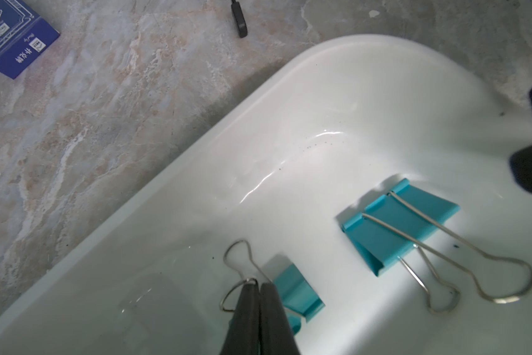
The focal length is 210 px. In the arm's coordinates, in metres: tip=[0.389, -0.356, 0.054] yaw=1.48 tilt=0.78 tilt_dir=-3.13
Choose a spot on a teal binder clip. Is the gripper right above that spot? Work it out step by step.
Teal binder clip: at (403, 217)
Spot straight below the gripper: (265, 280)
Error right in the picture: about 0.080 m
Error up in the picture: about 0.034 m
Picture right, in the arm's axes = (cos(yaw), sin(yaw)) = (cos(1.48), sin(1.48)) = (0.091, 0.996)
Picture up, in the arm's axes = (-sin(yaw), cos(yaw)) = (-0.996, 0.091)
Move = error right * picture right + error up * picture up = 0.080 * (0.091, 0.996) + 0.034 * (-0.996, 0.091) = (-0.027, 0.083) m
Goal = tip + move = (0.389, -0.356) + (-0.027, 0.083) = (0.362, -0.273) m
Length of the move = sqrt((-0.027)^2 + 0.083^2) = 0.087 m
Lined up (within 0.02 m)? 0.087 >= 0.02, so no
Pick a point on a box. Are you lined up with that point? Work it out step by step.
Box: at (10, 38)
Spot straight below the gripper: (265, 280)
Error right in the picture: about -0.225 m
Error up in the picture: about 0.185 m
Picture right, in the arm's axes = (cos(yaw), sin(yaw)) = (cos(1.48), sin(1.48)) = (0.091, 0.996)
Picture up, in the arm's axes = (-sin(yaw), cos(yaw)) = (-0.996, 0.091)
Move = error right * picture right + error up * picture up = -0.225 * (0.091, 0.996) + 0.185 * (-0.996, 0.091) = (-0.205, -0.207) m
Goal = tip + move = (0.389, -0.356) + (-0.205, -0.207) = (0.184, -0.563) m
Length of the move = sqrt((-0.205)^2 + (-0.207)^2) = 0.291 m
Lined up (within 0.02 m)? 0.291 >= 0.02, so no
